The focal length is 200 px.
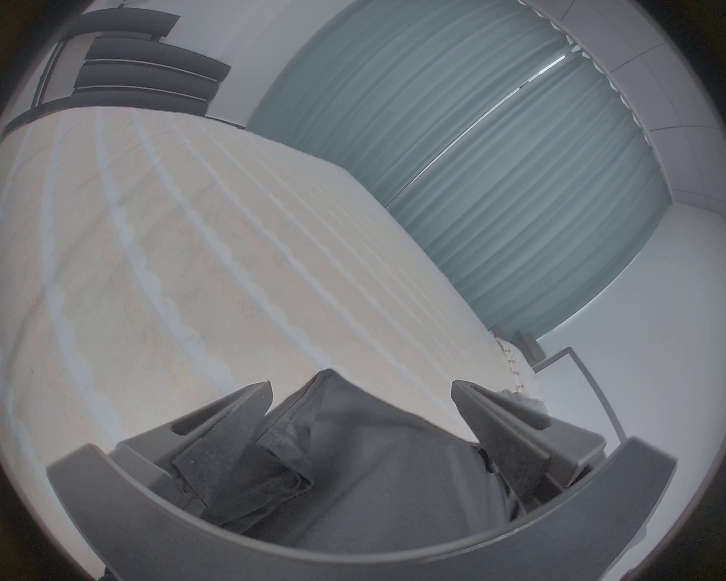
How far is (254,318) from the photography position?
0.157m

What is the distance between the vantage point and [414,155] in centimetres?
117.2

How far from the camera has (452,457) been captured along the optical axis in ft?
0.667

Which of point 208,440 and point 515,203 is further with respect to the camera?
point 515,203

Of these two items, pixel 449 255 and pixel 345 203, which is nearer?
pixel 345 203

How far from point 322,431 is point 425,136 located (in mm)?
1588

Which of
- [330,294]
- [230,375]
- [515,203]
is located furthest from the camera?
[515,203]

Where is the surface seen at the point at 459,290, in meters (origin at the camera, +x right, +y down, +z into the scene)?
(0.761, -0.003, 1.431)

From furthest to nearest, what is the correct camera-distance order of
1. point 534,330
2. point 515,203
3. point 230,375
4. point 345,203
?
point 534,330
point 515,203
point 345,203
point 230,375

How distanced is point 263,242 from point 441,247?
136.2cm

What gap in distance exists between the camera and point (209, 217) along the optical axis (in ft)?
0.582

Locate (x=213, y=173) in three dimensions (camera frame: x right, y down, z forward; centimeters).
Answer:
(-22.1, -17.4, 22.1)

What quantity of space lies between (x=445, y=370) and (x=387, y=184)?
132.4 centimetres

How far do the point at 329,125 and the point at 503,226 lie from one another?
1508 mm

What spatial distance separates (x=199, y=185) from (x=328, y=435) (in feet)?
1.038

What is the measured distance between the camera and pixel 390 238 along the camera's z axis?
0.684 meters

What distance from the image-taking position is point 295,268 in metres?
0.233

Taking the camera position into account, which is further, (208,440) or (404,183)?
(404,183)

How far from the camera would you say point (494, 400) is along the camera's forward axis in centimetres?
6.4

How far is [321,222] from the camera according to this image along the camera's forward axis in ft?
1.181

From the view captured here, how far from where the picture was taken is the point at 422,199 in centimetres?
127.5

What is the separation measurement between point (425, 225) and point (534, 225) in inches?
31.98

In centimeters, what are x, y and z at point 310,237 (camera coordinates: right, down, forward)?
(-8.2, -8.4, 30.0)
